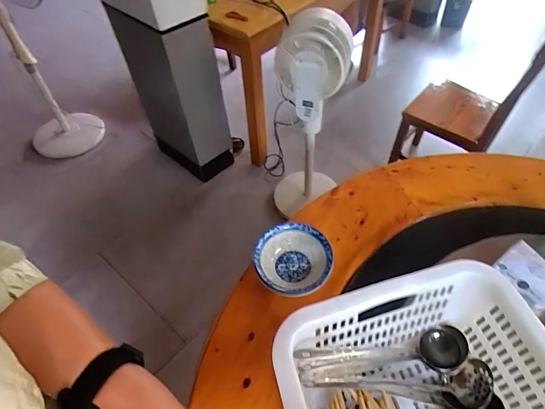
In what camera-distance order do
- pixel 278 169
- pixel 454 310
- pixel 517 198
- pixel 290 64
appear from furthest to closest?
pixel 278 169, pixel 290 64, pixel 517 198, pixel 454 310

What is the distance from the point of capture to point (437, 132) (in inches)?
63.49

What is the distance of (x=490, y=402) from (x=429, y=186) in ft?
1.773

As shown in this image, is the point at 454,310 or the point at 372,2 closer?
the point at 454,310

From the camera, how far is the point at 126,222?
2.077 meters

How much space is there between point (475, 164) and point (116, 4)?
1.490 metres

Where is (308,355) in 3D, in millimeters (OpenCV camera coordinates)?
(49, 201, 481)

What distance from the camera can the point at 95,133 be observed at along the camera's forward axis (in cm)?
234.5

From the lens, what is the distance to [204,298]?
1.648m

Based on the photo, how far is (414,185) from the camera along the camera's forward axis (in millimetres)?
925

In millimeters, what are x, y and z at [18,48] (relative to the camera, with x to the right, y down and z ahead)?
(-1245, -772, 1937)

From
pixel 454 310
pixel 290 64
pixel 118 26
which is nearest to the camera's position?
pixel 454 310

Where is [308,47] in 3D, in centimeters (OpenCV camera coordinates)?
(11.9, -50.0, 115.7)

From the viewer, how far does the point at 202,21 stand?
151.2 cm

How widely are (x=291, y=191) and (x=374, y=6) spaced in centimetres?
140.9

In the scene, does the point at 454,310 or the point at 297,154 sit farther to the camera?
the point at 297,154

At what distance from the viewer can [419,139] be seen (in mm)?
2004

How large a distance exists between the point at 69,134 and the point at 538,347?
2.568 m

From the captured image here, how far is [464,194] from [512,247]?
0.237m

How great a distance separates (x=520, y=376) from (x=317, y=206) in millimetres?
520

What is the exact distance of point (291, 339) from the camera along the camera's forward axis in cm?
47.8

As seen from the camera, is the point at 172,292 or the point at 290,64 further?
the point at 172,292

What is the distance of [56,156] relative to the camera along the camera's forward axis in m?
2.378
